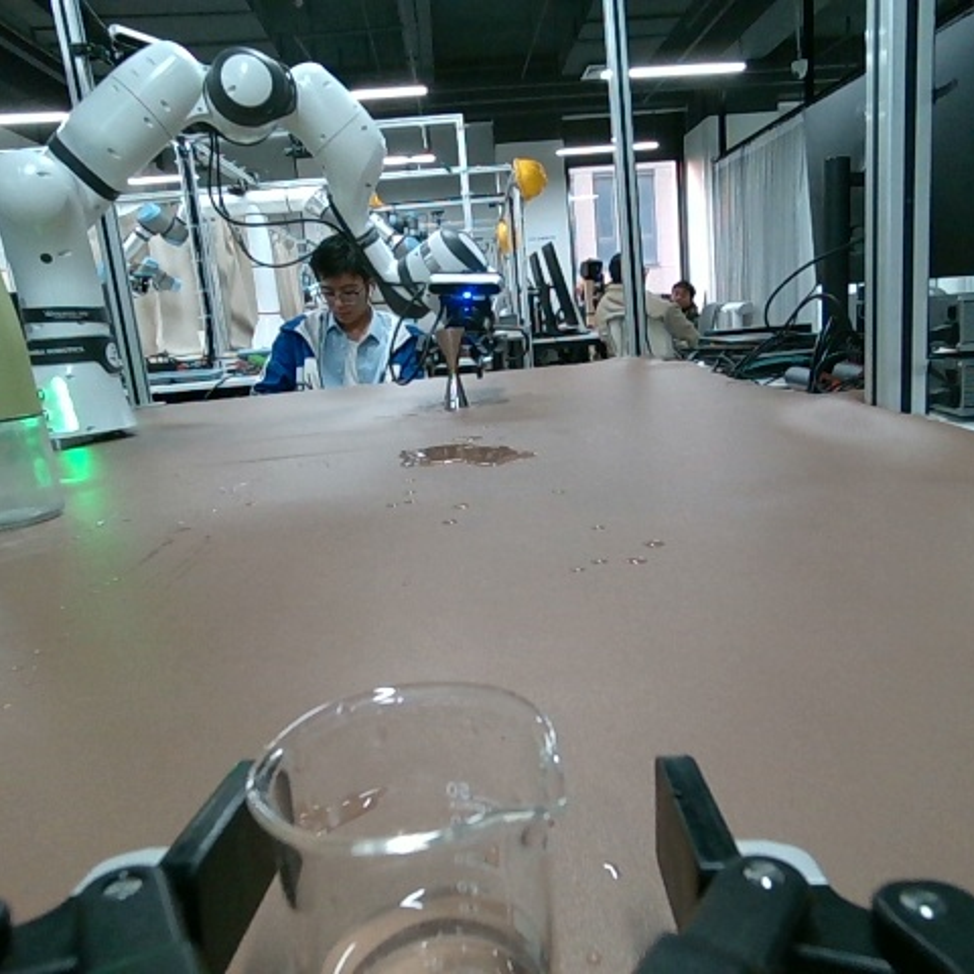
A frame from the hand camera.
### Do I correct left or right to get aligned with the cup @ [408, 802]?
left

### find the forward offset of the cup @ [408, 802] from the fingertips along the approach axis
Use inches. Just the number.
0.9

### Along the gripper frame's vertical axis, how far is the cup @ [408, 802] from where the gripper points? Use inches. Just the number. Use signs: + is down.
+0.7

